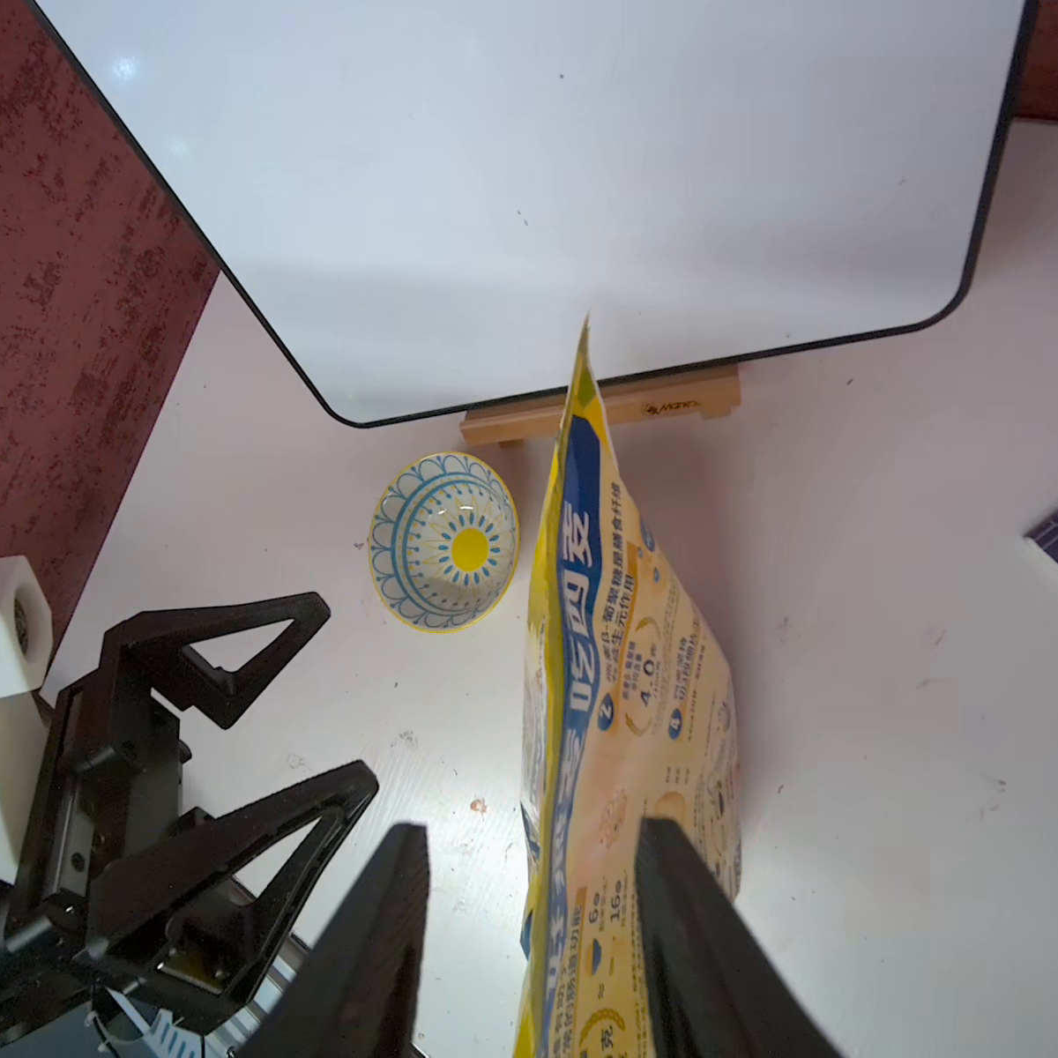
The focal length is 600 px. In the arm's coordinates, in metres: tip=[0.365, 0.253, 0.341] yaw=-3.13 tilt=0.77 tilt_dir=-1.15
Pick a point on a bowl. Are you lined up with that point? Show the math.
Bowl: pixel (445, 541)
Where the gripper would land if lowered straight down: (673, 741)
Offset right in the image ≈ -0.190 m
Offset up in the image ≈ 0.117 m
Image right, in the arm's axes = (cos(yaw), sin(yaw)) = (cos(-3.13), sin(-3.13)) = (-1.000, -0.012)
Image up, in the arm's axes = (-sin(yaw), cos(yaw)) = (0.012, -1.000)
Move = offset right · image right + offset up · image up = -0.190 · (-1.000, -0.012) + 0.117 · (0.012, -1.000) = (0.191, -0.115) m
New position = tip + move = (0.365, 0.253) + (0.191, -0.115) = (0.556, 0.138) m
Length of the move = √(0.191² + (-0.115)²) = 0.223 m
Lined up (within 0.02 m)? 0.223 ≥ 0.02, so no
